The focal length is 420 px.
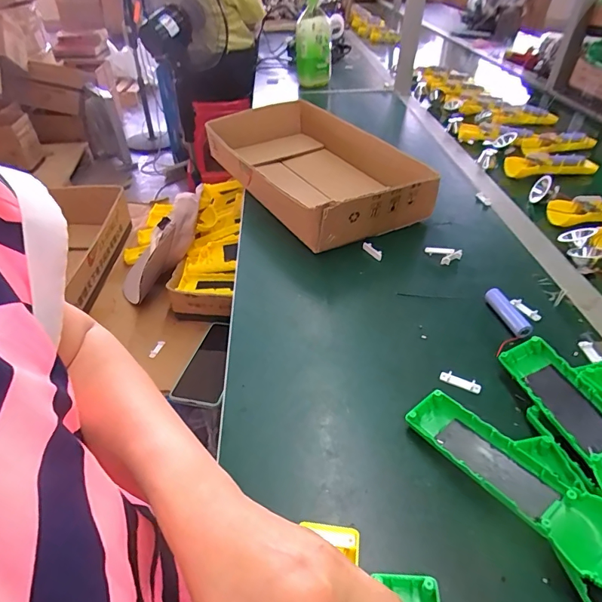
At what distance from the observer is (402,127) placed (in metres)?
1.04

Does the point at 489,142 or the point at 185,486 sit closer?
the point at 185,486

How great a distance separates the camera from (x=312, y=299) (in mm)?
526

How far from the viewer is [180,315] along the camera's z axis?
0.74 meters

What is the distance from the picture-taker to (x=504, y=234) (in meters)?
0.61

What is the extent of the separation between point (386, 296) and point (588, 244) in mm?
294

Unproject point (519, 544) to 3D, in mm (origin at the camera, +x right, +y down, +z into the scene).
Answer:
(153, 171, 297)

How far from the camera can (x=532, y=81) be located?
1.43 meters

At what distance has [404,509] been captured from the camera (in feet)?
1.05

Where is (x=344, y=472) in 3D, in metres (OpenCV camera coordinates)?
(0.035, 0.140, 0.345)

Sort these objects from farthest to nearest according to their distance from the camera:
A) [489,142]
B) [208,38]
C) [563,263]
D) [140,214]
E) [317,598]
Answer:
[208,38], [140,214], [489,142], [563,263], [317,598]

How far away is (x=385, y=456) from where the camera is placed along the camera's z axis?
0.36m

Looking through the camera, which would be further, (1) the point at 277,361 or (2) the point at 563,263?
(2) the point at 563,263

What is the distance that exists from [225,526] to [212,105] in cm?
219.7

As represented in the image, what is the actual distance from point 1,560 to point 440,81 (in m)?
1.47

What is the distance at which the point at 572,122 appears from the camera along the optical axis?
3.585 feet

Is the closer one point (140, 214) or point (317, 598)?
point (317, 598)

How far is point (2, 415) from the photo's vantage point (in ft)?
0.55

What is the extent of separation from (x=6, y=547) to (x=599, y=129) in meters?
1.29

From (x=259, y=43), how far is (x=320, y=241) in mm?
1729

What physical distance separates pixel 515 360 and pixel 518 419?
6.1cm

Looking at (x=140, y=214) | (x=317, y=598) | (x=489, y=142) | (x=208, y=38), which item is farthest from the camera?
(x=208, y=38)

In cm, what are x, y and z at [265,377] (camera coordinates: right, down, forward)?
(-3.5, 7.6, 42.1)
